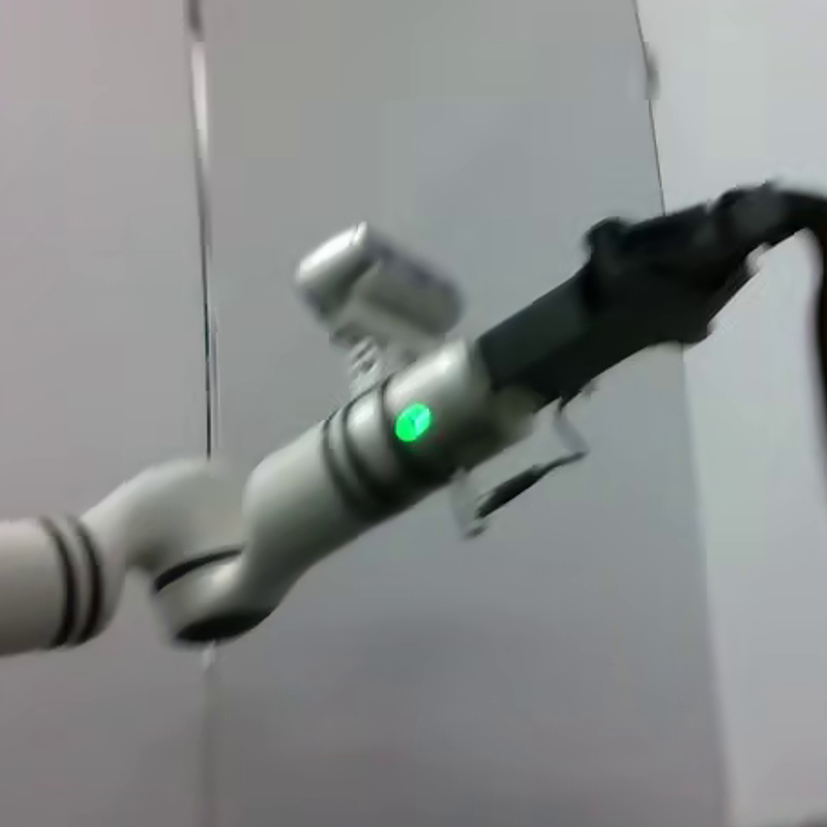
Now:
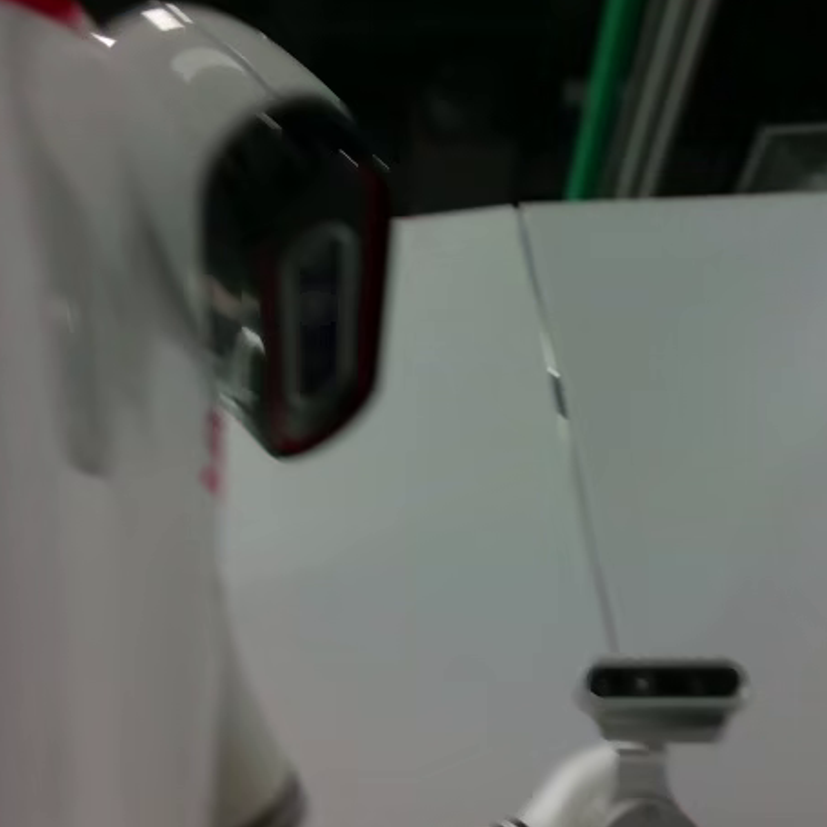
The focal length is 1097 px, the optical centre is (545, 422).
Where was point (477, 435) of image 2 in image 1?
[50, 36]
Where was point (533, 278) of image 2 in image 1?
out of view
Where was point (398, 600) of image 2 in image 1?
out of view
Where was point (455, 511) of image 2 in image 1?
[6, 120]
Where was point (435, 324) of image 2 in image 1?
out of view
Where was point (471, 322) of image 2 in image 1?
out of view
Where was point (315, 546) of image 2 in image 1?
out of view
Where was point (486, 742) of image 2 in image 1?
[5, 383]
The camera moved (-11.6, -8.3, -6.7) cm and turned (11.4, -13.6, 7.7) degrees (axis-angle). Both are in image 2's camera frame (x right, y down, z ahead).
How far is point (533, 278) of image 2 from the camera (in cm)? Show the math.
In image 1: out of view, so can't triangulate
Estimated depth ≈ 106.4 cm
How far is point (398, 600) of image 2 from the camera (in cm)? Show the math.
In image 1: out of view, so can't triangulate
Estimated depth ≈ 87.7 cm
